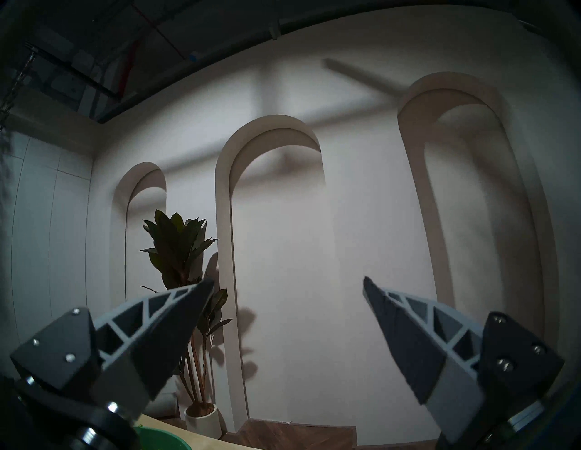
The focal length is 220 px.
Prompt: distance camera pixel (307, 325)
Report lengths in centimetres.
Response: Depth: 143.3 cm.

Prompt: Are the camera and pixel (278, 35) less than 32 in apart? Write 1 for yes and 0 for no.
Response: 0

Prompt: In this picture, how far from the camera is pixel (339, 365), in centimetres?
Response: It's 131.9 cm away.

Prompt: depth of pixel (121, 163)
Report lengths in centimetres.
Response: Close to 204.4 cm.

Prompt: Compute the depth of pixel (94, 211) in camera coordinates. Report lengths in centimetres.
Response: 208.2 cm, roughly.

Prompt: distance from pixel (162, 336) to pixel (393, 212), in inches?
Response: Close to 51.5 in.

